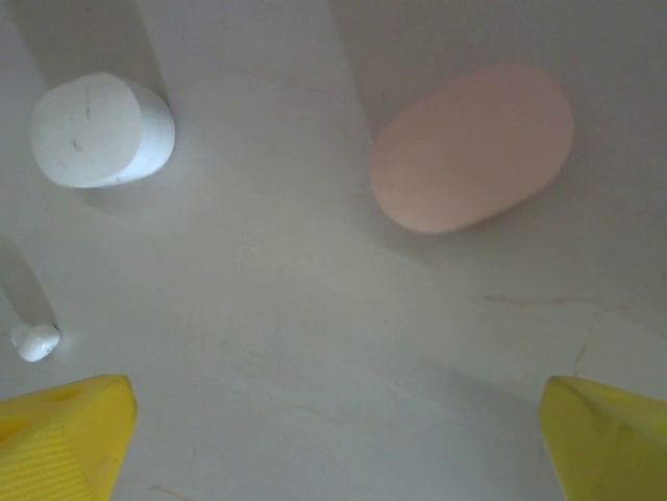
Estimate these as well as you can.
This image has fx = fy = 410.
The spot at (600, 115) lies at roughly 12.8 cm from the camera.
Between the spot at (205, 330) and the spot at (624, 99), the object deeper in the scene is the spot at (205, 330).
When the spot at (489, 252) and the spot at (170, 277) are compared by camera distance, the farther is the spot at (170, 277).
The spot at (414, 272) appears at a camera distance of 15.2 cm.
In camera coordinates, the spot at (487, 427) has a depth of 15.1 cm.
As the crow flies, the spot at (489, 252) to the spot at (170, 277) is 13.7 cm.
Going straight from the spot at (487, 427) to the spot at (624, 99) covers 12.0 cm.
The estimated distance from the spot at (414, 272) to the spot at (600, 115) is 7.8 cm.
